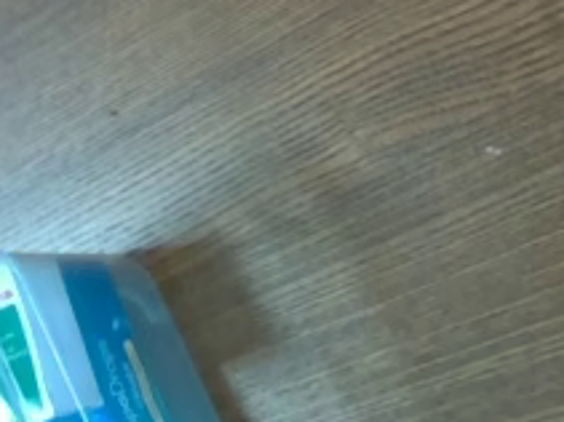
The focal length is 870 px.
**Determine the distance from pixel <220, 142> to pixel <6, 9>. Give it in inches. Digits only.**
4.2

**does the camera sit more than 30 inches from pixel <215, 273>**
nope

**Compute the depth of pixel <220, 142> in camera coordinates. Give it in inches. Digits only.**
12.2

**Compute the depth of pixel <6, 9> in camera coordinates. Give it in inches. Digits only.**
13.9

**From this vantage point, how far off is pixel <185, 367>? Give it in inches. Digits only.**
12.0

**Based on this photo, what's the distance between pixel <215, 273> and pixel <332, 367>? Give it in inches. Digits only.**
2.1

